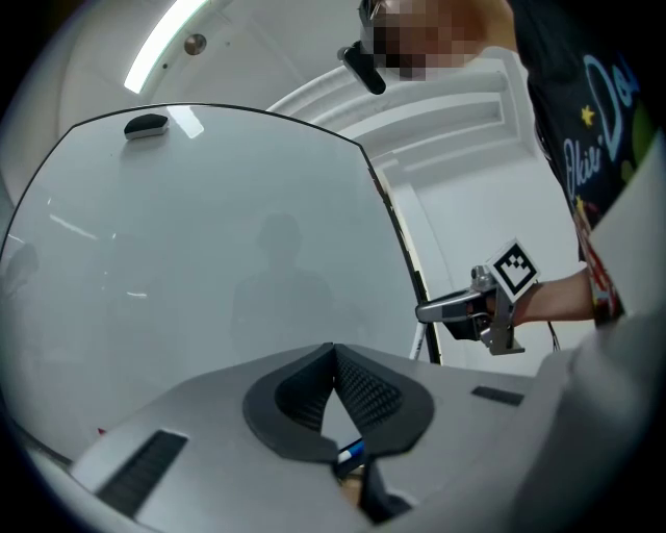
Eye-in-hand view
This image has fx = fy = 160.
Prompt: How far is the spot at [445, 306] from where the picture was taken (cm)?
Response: ~20.0 centimetres

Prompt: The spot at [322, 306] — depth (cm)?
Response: ~26.4 centimetres

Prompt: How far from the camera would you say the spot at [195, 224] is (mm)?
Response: ~200 millimetres

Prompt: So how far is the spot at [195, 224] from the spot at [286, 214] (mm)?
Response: ~162 millimetres

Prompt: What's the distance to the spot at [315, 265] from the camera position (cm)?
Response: ~28.4 centimetres

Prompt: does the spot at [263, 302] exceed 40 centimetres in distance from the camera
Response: no

